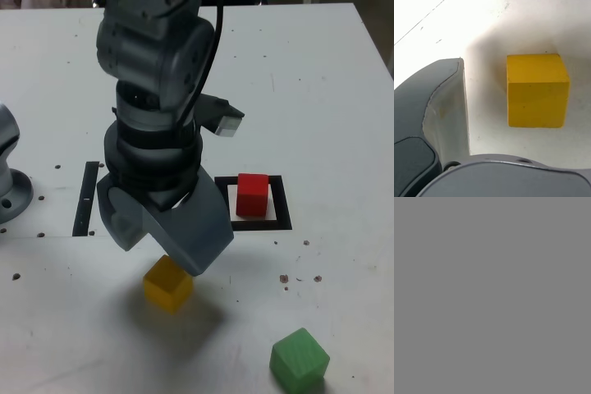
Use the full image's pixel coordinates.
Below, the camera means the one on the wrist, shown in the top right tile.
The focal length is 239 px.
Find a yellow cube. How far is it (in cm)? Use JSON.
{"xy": [537, 90], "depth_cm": 15.7}
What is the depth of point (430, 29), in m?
0.187
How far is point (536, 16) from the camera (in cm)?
16.9
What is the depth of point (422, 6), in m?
0.178
